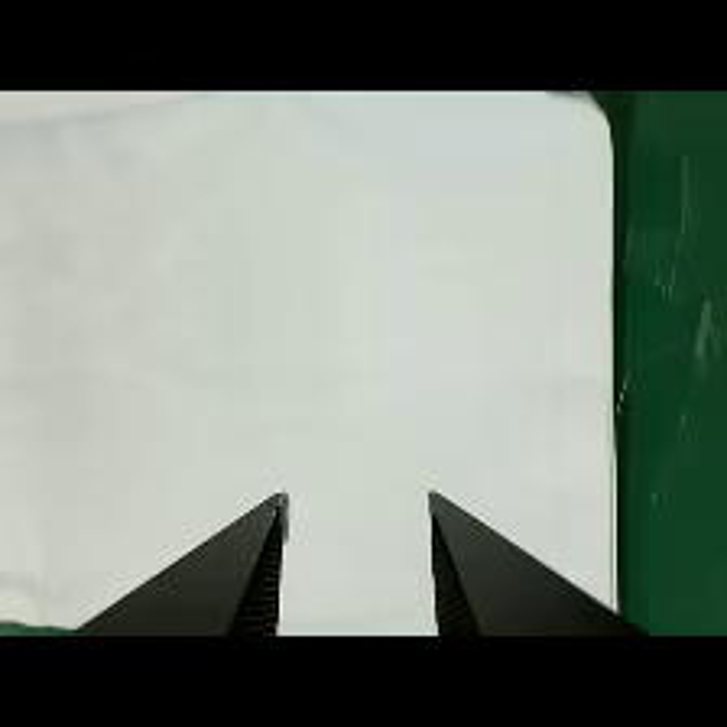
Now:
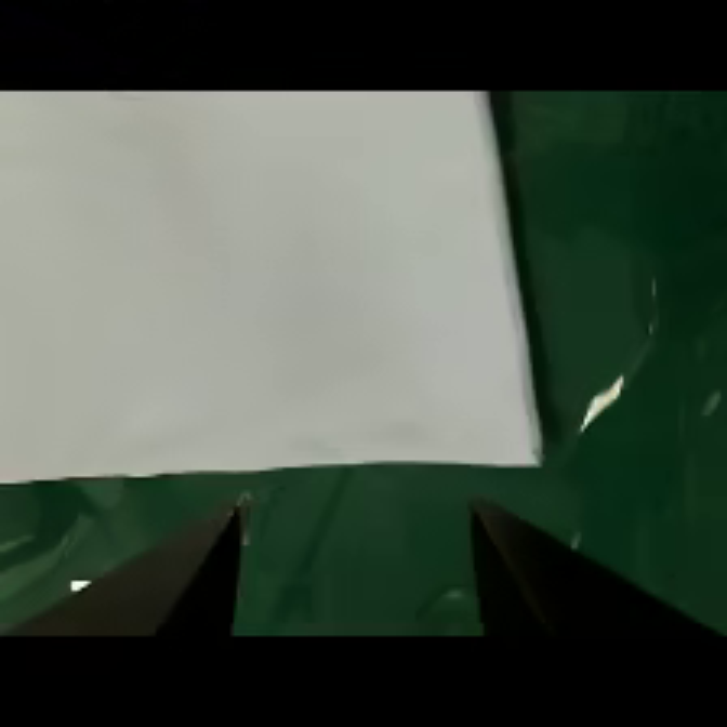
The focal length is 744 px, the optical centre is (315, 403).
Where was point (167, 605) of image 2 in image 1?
on the gripper
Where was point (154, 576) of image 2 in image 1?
on the gripper
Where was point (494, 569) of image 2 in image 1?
on the gripper
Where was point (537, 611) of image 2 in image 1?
on the gripper
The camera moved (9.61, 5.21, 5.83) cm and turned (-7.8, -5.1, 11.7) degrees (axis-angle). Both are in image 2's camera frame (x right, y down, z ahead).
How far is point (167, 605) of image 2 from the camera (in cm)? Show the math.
Same point in image 1: it moves with the camera, so can't triangulate
Estimated depth: about 11.7 cm
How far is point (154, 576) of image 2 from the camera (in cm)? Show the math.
Same point in image 1: it moves with the camera, so can't triangulate
Estimated depth: about 12.2 cm
